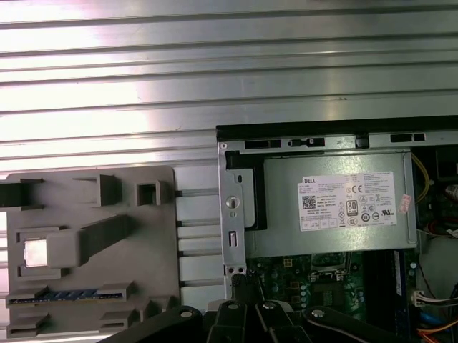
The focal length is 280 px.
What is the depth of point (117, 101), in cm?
38.0
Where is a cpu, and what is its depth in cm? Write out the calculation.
Pixel: (36, 253)
Endpoints: (35, 240), (36, 267)
Size in the image = √((36 - 35)² + (267 - 240)²) = 27 px
Real size ≈ 3.4 cm
Depth = focal length · real size / size in the image = 280 · 3.4 / 27 = 35.3 cm
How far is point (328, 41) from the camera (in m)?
0.389
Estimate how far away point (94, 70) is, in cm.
38.1
